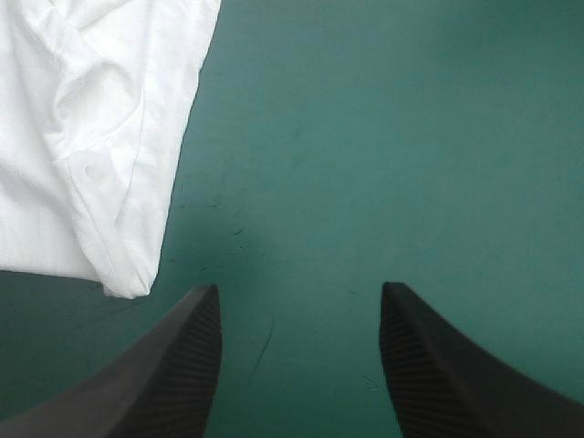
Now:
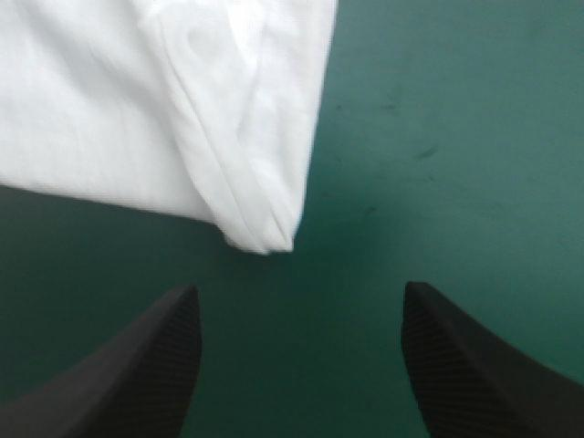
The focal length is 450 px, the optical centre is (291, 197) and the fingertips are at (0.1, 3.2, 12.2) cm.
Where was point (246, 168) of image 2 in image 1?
[119, 243]
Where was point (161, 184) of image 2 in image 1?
[62, 257]
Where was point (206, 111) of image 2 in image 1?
[95, 210]
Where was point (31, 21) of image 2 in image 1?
out of view
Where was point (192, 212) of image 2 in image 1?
[82, 274]
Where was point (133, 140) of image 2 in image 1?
[44, 229]
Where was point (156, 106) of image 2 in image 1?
[62, 208]
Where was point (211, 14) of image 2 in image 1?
[100, 156]
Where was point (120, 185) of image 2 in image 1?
[33, 259]
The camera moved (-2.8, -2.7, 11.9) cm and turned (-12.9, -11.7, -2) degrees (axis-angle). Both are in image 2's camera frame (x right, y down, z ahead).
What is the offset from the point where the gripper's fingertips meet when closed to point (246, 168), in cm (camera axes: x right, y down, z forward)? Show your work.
In image 1: (119, 243)
Lens distortion: small
Without the rotation = (119, 243) rotated by (12.9, 11.7, 2) degrees = (218, 137)
Parallax in y = 137 - 168 = -31 px
Pixels from centre = 137 - 197 = -60 px
Depth = (focal length × move down - pixels from centre × move ahead) / parallax = (450 × (-2.7) - (-60) × 11.9) / (-31) = (-1215 - (-714)) / (-31) = -501 / (-31) = 16.2 cm
Right of the camera = (x - centre x) × depth / focal length = (246 - 291) × 16.2 / 450 = -1.6 cm
Down from the camera = (y - centre y) × depth / focal length = (168 - 197) × 16.2 / 450 = -1.0 cm
Offset = (right, down, depth) - fingertips = (-1.6, -1.0, 16.2) - (0.1, 3.2, 12.2) = (-1.7, -4.2, 4.0) cm
Is that point where the fingertips would close? no
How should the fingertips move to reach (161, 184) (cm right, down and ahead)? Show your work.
In image 1: (62, 257)
Lens distortion: small
Without the rotation = (62, 257) rotated by (12.9, 11.7, 2) degrees = (169, 148)
Parallax in y = 148 - 184 = -36 px
Pixels from centre = 148 - 197 = -49 px
Depth = (focal length × move down - pixels from centre × move ahead) / parallax = (450 × (-2.7) - (-49) × 11.9) / (-36) = (-1215 - (-583.1)) / (-36) = -631.9 / (-36) = 17.6 cm
Right of the camera = (x - centre x) × depth / focal length = (161 - 291) × 17.6 / 450 = -5.1 cm
Down from the camera = (y - centre y) × depth / focal length = (184 - 197) × 17.6 / 450 = -0.5 cm
Offset = (right, down, depth) - fingertips = (-5.1, -0.5, 17.6) - (0.1, 3.2, 12.2) = (-5.2, -3.7, 5.4) cm
Is that point where the fingertips would close? no
